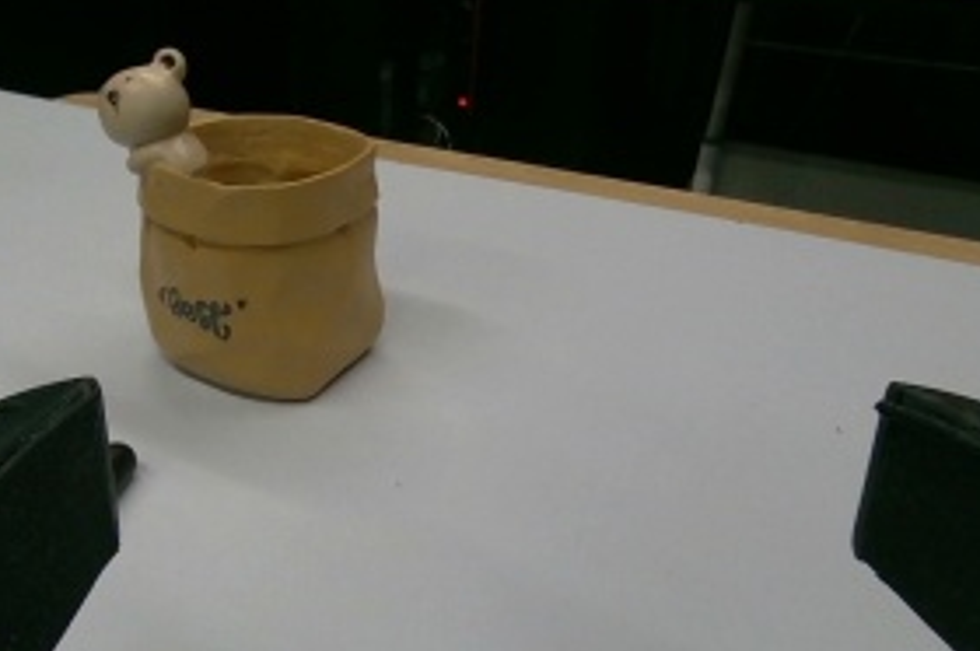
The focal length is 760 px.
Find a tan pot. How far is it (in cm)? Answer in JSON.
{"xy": [260, 260], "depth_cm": 22.8}
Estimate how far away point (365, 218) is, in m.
0.245
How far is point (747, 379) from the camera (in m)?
0.271
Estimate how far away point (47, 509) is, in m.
0.076
